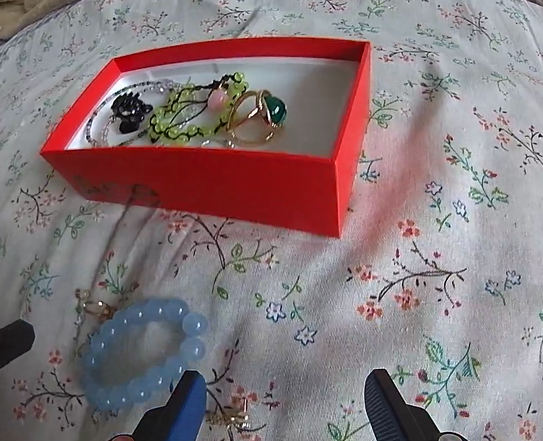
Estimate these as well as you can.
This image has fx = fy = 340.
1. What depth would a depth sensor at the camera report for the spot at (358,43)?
approximately 16.0 cm
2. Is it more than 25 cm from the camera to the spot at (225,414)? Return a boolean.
false
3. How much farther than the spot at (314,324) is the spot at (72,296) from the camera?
approximately 3.5 cm
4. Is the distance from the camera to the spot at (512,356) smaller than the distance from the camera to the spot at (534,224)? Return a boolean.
true
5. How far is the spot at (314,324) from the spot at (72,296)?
approximately 14.8 cm
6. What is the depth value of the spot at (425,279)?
approximately 14.9 cm
